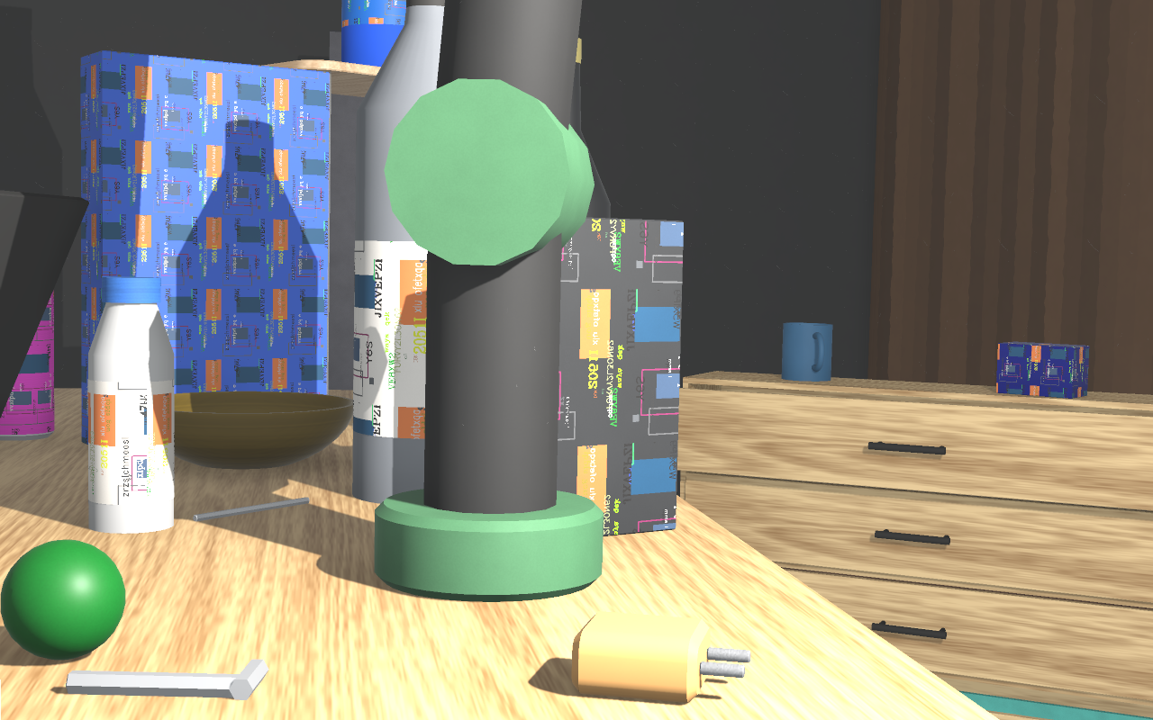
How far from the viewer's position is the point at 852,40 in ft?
14.985

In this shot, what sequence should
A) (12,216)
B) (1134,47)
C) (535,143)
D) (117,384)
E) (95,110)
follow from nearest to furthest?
(535,143), (117,384), (12,216), (95,110), (1134,47)

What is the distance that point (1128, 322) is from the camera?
356.3 cm

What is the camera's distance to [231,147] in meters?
1.112

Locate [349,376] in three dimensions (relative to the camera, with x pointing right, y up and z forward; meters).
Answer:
(-0.530, -0.039, 3.443)

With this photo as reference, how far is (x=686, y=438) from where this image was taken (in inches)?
91.02

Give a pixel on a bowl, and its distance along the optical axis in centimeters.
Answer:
[256, 430], 95.9 centimeters

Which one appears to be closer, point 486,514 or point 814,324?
point 486,514

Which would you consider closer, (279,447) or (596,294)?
(596,294)

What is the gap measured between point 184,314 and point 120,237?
74mm

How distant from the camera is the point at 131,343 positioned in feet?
2.502

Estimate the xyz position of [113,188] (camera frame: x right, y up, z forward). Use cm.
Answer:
(-33.4, 12.4, 106.3)

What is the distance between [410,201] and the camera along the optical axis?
63.0 cm

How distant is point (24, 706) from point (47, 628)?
1.57 inches

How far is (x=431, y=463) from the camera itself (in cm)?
66.2

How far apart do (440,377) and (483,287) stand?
45mm

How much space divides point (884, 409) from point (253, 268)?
1.270 meters

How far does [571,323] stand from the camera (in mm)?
765
